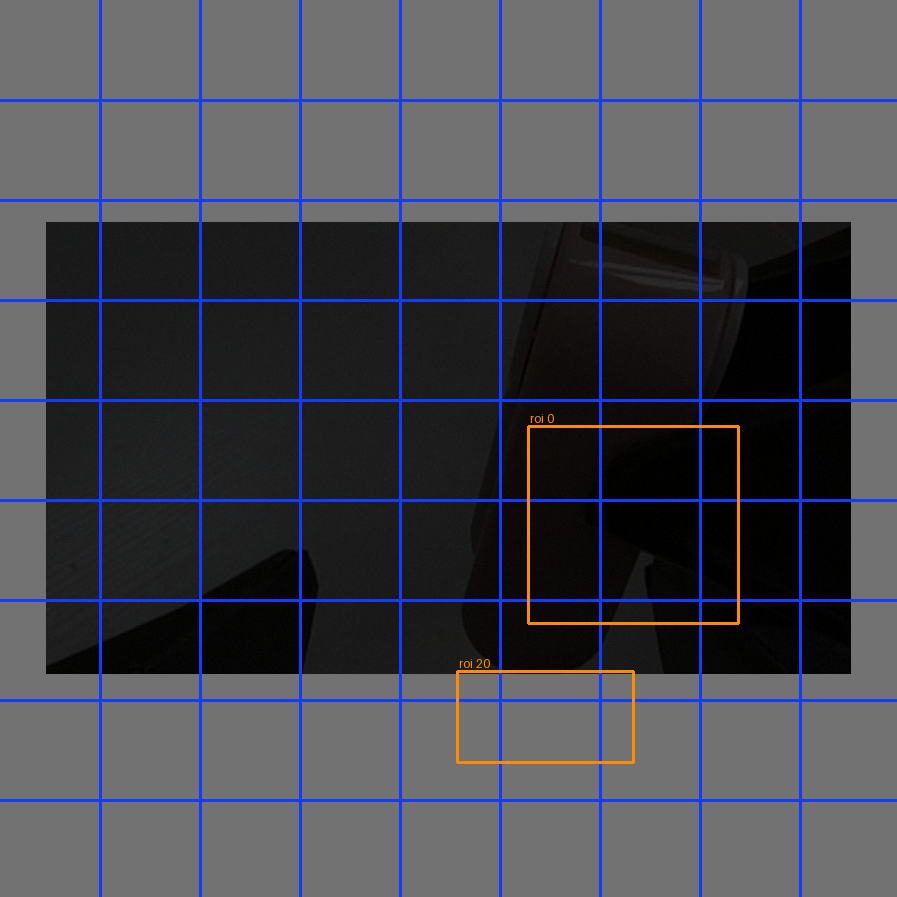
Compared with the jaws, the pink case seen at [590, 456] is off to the right.
